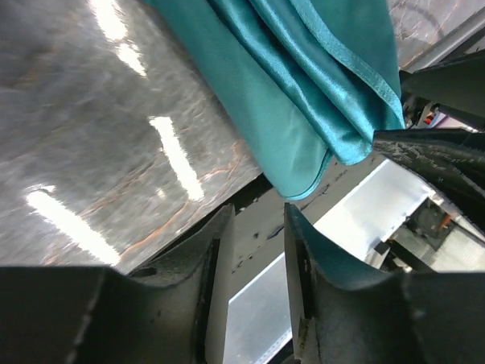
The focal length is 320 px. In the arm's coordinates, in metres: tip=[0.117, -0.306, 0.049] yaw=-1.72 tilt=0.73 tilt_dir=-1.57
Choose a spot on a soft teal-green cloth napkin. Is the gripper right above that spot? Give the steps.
Soft teal-green cloth napkin: pixel (295, 53)
Where the gripper would land: (205, 163)
Offset right in the picture ≈ 0.039 m
Offset up in the picture ≈ 0.058 m
Picture right, in the arm's axes = (cos(yaw), sin(yaw)) = (cos(-1.72), sin(-1.72)) = (-0.149, -0.989)
Picture up, in the arm's axes = (-sin(yaw), cos(yaw)) = (0.989, -0.149)
Move = offset right × picture right + offset up × picture up = 0.039 × (-0.149, -0.989) + 0.058 × (0.989, -0.149) = (0.052, -0.047) m
Goal = tip + move = (0.117, -0.306) + (0.052, -0.047) = (0.169, -0.353) m
Length of the move = √(0.052² + (-0.047)²) = 0.070 m
Lined up (within 0.02 m)? 0.070 ≥ 0.02, so no
